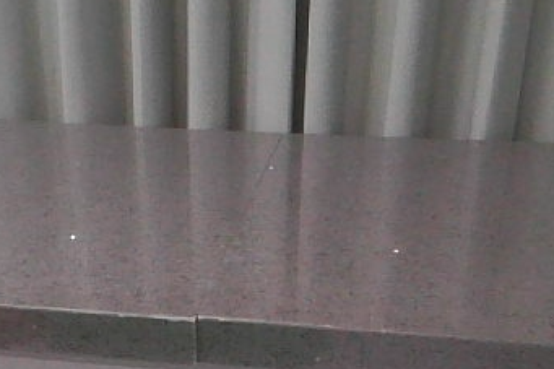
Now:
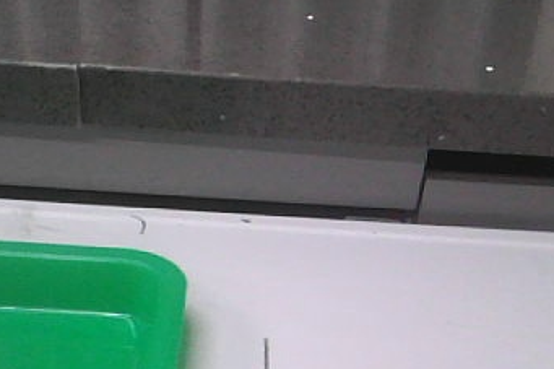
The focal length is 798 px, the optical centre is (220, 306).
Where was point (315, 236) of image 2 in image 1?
out of view
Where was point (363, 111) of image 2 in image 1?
[442, 357]
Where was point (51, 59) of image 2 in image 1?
[173, 311]
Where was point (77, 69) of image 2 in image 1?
[195, 321]
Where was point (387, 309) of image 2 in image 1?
out of view
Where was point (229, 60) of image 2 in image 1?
[324, 309]
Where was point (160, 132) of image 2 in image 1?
[263, 367]
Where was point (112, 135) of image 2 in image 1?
out of view
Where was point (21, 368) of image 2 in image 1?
out of view
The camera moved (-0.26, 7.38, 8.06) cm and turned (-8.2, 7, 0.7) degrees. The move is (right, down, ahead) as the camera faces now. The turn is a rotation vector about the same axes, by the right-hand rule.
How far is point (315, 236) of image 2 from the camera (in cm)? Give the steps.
In image 1: out of view, so can't triangulate
Depth ≈ 51.9 cm
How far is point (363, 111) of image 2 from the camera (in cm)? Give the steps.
In image 1: (442, 357)
Lens distortion: small
With the camera's turn undone = (442, 357) rotated by (8.2, -7, -0.7) degrees = (340, 241)
Disparity in y = 241 - 111 = 130 px
Pixels from centre = 241 - 306 = -65 px
Depth = (focal length × move down - pixels from centre × move ahead) / disparity = (798 × 7.38 - (-65) × 8.06) / 130 = (5889.24 - (-523.9)) / 130 = 6413.14 / 130 = 49.3 cm
